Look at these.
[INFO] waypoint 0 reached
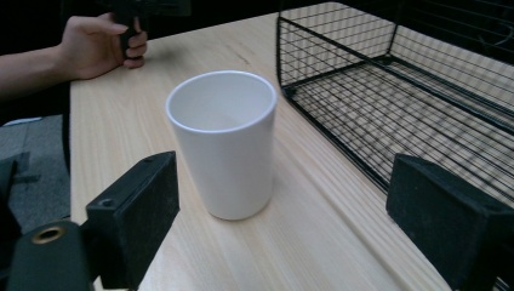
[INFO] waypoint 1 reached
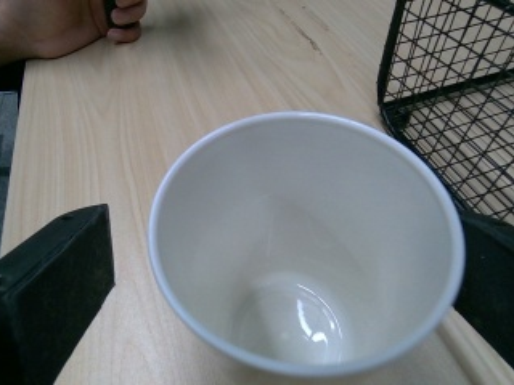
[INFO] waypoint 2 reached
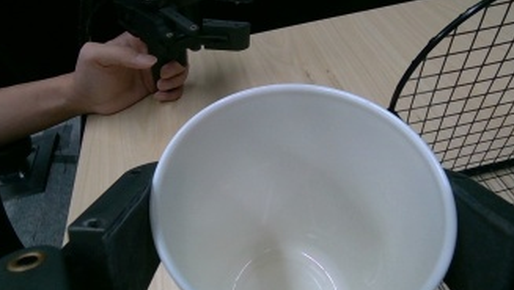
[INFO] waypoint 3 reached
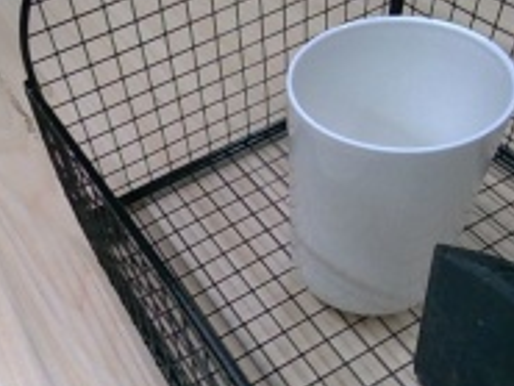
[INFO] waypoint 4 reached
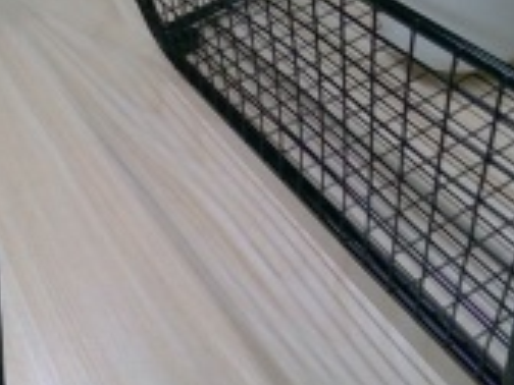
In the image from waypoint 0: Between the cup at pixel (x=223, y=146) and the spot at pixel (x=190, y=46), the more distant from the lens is the spot at pixel (x=190, y=46).
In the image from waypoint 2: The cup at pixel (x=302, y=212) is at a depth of 12.4 cm.
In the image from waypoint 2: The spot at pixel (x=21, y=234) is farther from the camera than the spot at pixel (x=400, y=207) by 101.6 cm.
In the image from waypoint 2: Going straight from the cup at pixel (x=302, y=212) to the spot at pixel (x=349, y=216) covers 2.0 cm.
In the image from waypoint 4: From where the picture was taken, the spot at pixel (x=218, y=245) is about 25.1 cm away.
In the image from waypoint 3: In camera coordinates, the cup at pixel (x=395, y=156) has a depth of 19.5 cm.
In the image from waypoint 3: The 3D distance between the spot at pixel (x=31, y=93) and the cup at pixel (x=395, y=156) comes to 14.7 cm.
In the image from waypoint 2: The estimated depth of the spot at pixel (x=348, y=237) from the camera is 11.3 cm.
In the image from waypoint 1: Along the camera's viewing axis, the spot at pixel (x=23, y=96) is 29.2 cm out.
